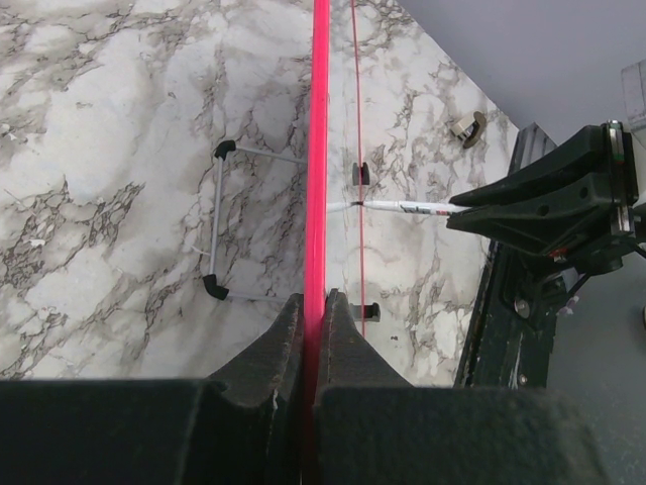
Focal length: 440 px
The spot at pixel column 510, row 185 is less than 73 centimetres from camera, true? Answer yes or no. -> yes
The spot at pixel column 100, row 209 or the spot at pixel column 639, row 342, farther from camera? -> the spot at pixel column 639, row 342
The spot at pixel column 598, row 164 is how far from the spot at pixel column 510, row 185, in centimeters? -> about 6.1 centimetres
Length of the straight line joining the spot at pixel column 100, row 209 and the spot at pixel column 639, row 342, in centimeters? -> about 84.0 centimetres
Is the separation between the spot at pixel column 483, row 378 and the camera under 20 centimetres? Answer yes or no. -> no
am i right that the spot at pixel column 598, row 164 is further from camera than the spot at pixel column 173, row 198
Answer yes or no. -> no
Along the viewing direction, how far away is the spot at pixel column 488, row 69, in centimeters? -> about 76.1 centimetres
